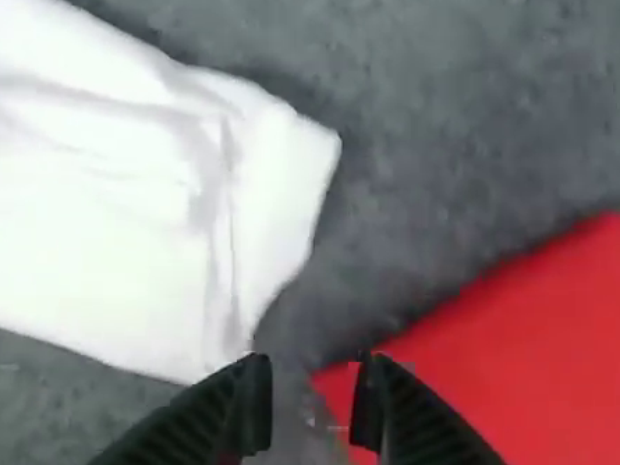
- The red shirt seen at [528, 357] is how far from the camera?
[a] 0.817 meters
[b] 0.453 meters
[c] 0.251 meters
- [c]
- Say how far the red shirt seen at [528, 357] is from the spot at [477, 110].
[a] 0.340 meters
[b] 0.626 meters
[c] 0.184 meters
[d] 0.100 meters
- [d]
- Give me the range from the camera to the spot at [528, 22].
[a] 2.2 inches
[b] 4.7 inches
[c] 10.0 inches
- [c]
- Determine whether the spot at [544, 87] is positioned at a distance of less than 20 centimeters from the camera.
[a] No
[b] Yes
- [a]
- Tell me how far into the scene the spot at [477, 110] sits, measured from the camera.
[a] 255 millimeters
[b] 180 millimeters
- [a]
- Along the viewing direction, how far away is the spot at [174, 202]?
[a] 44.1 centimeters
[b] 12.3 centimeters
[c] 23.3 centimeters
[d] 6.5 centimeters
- [c]
